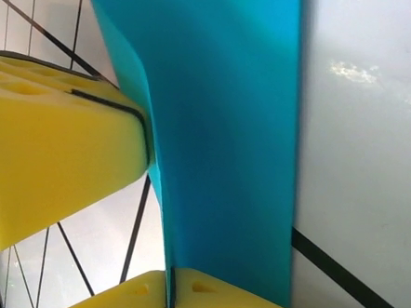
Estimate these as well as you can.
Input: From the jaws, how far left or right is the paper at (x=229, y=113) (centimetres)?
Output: right: 1.5 centimetres
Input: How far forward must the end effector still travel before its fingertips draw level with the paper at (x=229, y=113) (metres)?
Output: 0.021 metres
